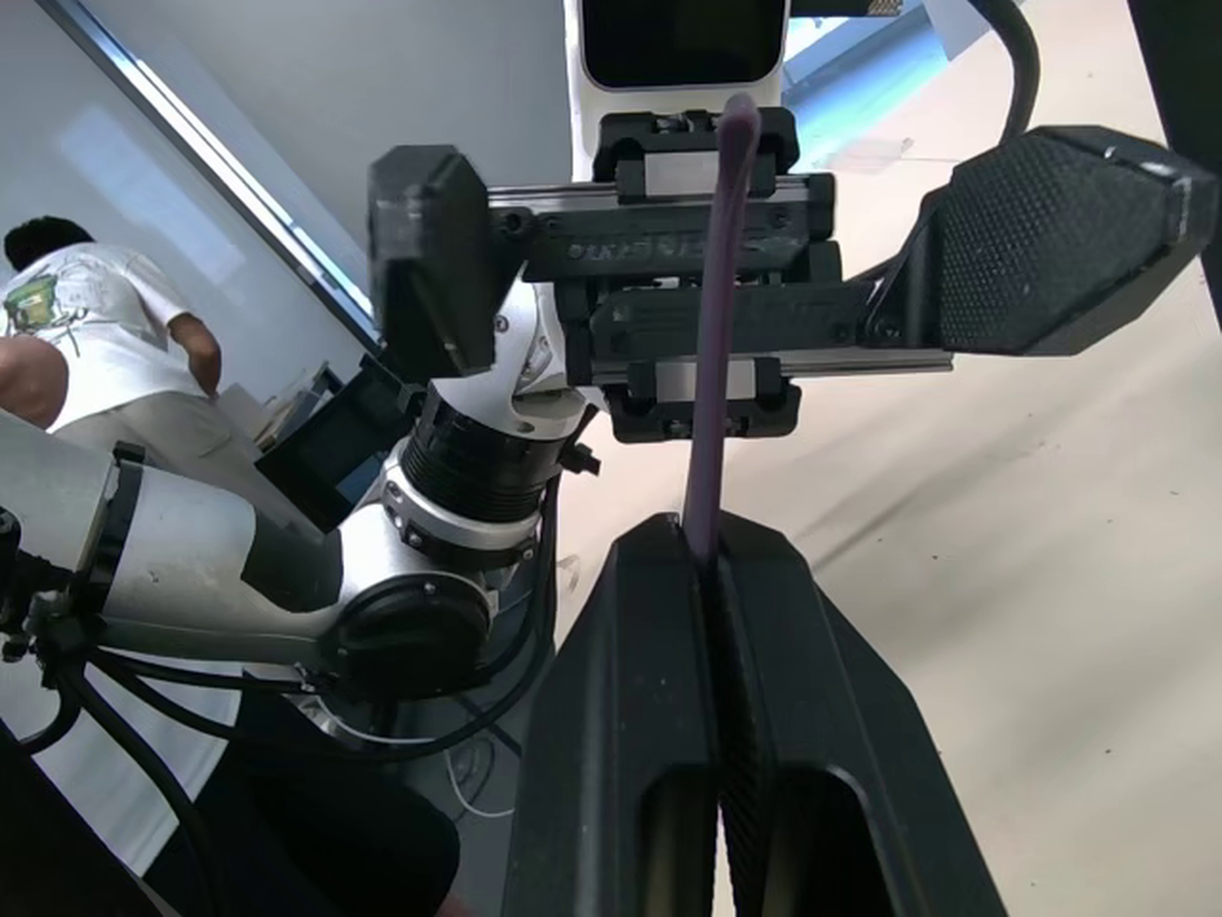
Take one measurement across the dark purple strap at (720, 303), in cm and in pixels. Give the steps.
True size ≈ 4.7 cm
Opposite edges: (694, 552), (742, 94)
Size in pixels = sqrt((742 - 694)^2 + (552 - 94)^2) = 461 px
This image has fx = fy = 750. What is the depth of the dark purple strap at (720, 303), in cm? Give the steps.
Depth = focal length * true size / size in pixels = 750 * 4.7 / 461 = 7.6 cm
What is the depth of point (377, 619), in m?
0.287
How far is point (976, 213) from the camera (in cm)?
9.8
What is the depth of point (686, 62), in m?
0.142
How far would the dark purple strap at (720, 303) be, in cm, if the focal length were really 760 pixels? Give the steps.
Depth = focal length * true size / size in pixels = 760 * 4.7 / 461 = 7.7 cm
